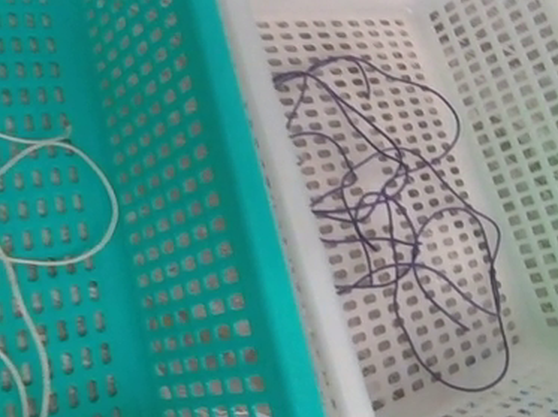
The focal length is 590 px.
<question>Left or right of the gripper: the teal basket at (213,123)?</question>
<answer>Left.</answer>
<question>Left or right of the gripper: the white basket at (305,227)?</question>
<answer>Right.</answer>
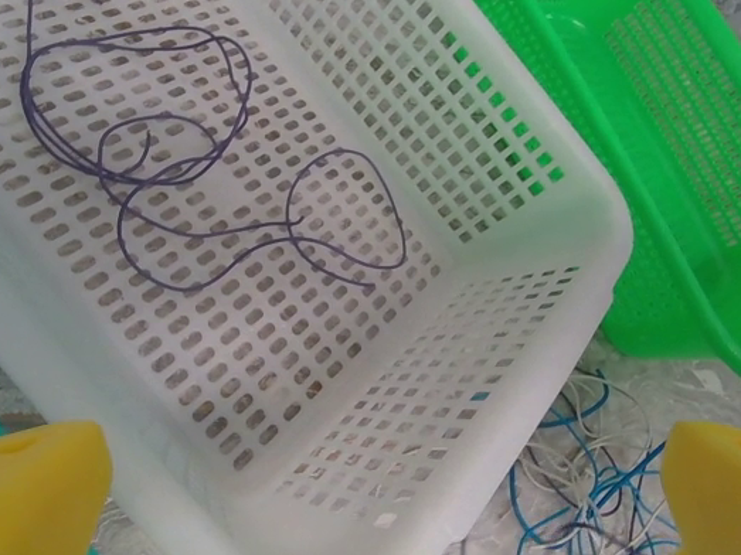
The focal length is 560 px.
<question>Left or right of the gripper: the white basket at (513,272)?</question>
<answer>Right.</answer>
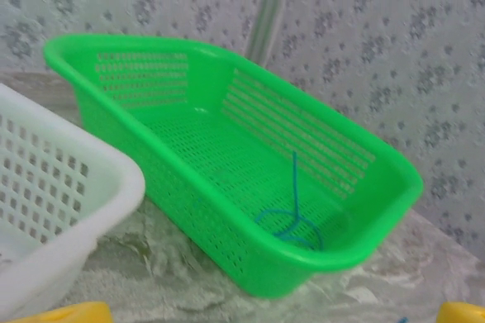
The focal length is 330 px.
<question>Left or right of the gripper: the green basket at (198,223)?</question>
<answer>Left.</answer>
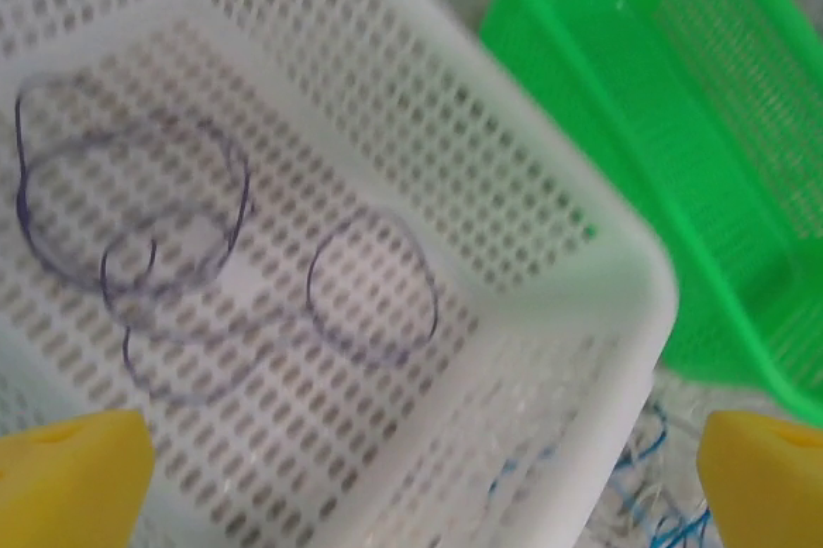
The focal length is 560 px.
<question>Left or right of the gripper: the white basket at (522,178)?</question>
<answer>Right.</answer>
